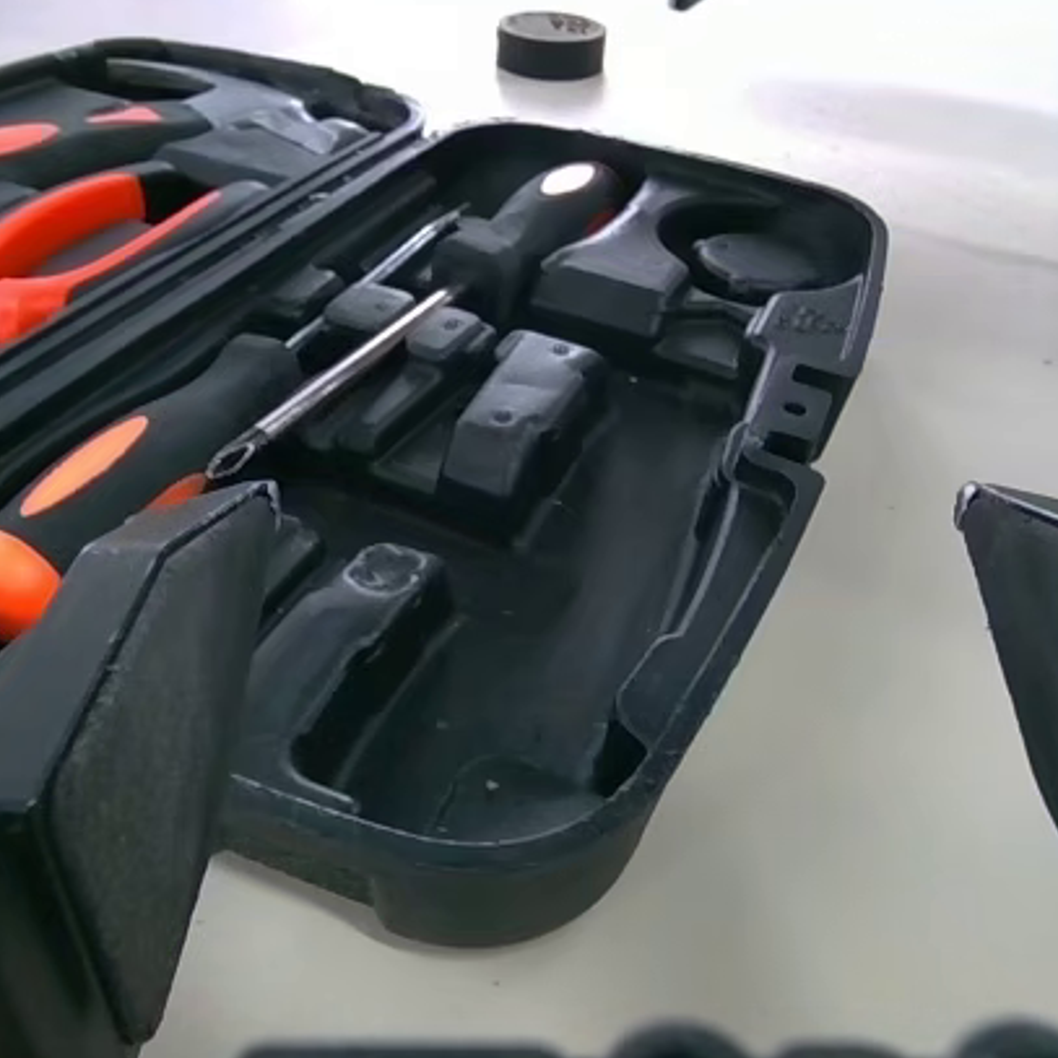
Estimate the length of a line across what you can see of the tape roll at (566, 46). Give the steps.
True size ≈ 4.8 cm
Edges: (497, 46), (604, 46)
Size in pixels = 604 − 497 = 107 px
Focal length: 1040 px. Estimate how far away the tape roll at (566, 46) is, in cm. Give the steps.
Distance from the camera = focal length × true size / size in pixels = 1040 × 4.8 / 107 = 46.7 cm
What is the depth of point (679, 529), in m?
0.210
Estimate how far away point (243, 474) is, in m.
0.202
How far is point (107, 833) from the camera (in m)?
0.065
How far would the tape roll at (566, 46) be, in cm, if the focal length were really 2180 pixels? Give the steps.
Distance from the camera = focal length × true size / size in pixels = 2180 × 4.8 / 107 = 97.8 cm
